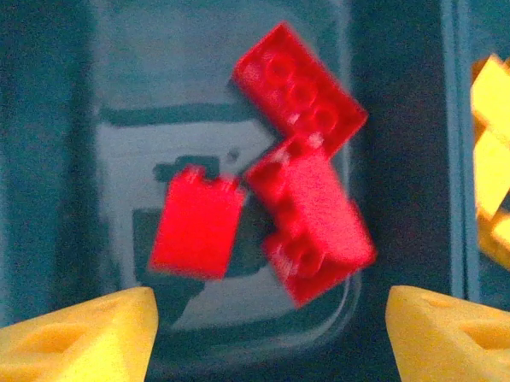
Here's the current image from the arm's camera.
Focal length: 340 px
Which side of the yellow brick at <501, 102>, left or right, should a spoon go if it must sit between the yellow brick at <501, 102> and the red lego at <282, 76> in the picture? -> left
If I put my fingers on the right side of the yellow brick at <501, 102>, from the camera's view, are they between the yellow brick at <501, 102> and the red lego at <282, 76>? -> no
